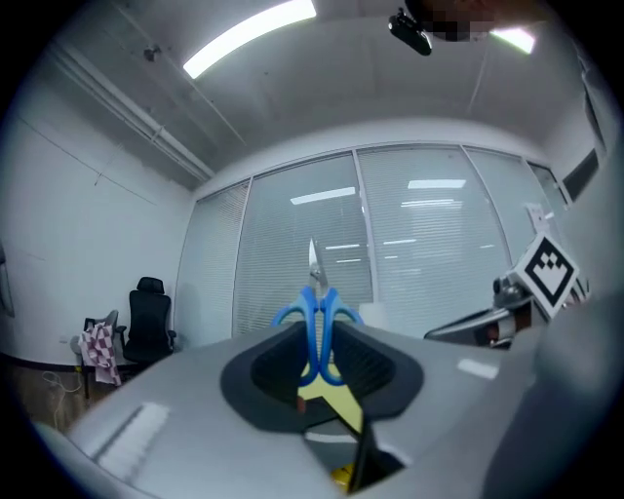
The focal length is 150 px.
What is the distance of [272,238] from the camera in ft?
3.74

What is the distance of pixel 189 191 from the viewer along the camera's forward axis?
178.6 centimetres

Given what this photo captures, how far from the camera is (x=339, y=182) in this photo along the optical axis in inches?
43.90

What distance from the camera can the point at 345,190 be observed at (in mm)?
1077

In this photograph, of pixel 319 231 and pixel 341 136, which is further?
pixel 341 136

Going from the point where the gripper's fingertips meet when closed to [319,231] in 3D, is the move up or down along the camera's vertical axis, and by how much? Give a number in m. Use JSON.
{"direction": "up", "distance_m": 0.180}

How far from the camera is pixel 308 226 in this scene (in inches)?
42.37

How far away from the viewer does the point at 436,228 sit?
0.81 meters

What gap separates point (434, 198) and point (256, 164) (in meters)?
1.79

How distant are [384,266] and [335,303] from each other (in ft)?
2.75

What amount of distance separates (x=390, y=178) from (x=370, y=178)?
0.499 ft

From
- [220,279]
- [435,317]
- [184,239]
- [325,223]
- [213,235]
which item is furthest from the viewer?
[184,239]

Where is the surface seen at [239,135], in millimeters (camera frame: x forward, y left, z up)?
(1547, 1002, 1511)

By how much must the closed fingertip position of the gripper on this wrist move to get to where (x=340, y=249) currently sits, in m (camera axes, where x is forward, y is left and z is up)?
(0.847, -0.164, 0.054)

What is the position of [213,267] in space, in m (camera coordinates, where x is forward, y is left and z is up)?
(1.255, 0.983, -0.178)

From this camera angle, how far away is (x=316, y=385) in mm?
515

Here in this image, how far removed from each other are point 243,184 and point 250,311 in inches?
52.33

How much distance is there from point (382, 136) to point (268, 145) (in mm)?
1322

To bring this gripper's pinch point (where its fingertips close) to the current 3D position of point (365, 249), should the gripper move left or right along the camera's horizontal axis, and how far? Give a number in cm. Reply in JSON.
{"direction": "right", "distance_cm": 31.4}

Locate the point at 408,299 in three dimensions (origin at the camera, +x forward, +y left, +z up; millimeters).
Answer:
(751, -545, -296)

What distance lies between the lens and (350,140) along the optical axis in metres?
1.22

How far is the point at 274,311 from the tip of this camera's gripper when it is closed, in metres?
0.97

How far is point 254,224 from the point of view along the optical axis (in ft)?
4.08

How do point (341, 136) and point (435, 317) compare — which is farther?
point (341, 136)

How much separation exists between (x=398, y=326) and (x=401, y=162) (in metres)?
1.23

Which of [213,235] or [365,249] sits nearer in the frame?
[365,249]

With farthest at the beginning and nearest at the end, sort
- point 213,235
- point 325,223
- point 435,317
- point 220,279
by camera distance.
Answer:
point 213,235 > point 220,279 > point 325,223 > point 435,317
